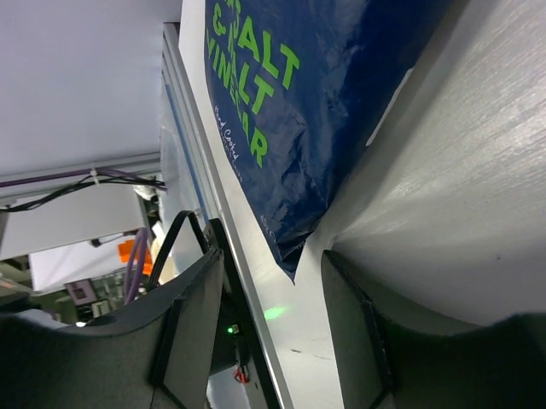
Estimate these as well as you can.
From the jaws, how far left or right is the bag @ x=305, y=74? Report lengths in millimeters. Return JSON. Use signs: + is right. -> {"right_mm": 10}
